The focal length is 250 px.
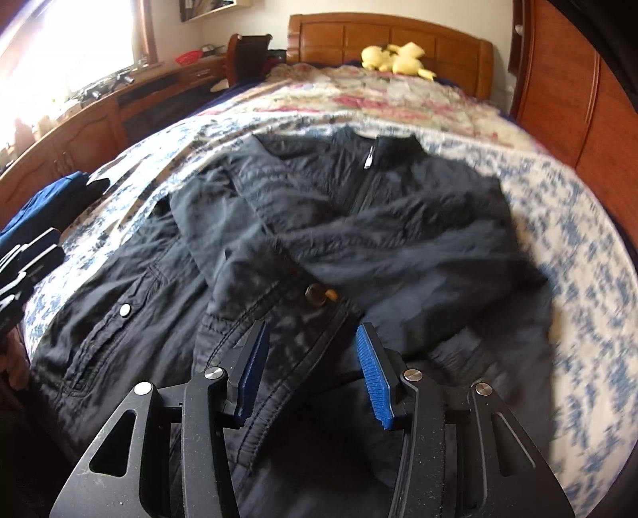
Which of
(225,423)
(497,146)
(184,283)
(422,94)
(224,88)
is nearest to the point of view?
(225,423)

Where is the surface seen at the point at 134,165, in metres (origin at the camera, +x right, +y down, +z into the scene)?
(-0.450, -0.250, 0.465)

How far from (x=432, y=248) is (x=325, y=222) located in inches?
4.72

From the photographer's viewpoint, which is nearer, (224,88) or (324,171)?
(324,171)

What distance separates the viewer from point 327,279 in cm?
19.0

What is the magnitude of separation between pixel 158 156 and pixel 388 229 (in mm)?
568

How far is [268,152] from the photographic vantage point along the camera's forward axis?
0.395 meters

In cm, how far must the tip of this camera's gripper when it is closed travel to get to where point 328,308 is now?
3.6

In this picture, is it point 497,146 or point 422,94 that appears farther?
point 422,94

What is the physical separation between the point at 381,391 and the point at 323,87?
1198mm

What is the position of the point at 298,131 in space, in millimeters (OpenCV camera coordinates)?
(-31, -309, 510)

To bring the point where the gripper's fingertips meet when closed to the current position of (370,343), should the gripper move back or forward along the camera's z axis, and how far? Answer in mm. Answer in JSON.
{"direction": "back", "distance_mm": 33}

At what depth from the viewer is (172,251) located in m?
0.252

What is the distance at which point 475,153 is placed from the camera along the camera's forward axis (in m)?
0.445

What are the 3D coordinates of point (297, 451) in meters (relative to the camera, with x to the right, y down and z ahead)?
(-0.009, 0.111, 0.114)

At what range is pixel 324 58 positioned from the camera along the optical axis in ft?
4.083

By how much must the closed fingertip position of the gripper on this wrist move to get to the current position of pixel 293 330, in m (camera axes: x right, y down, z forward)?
(-0.013, 0.004, 0.018)

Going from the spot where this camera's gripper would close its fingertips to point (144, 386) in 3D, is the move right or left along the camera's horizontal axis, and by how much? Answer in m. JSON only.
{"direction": "left", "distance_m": 0.058}

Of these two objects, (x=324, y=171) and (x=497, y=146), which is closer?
(x=324, y=171)

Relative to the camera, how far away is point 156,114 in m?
0.989

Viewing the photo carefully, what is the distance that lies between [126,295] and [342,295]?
22.2 cm

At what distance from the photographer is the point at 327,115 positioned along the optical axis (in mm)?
543

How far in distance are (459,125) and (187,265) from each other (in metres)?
0.854

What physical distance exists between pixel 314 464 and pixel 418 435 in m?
0.098

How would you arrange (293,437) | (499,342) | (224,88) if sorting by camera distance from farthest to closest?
(224,88) → (499,342) → (293,437)

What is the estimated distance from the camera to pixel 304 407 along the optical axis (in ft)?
0.440

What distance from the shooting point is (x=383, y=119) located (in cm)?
58.7
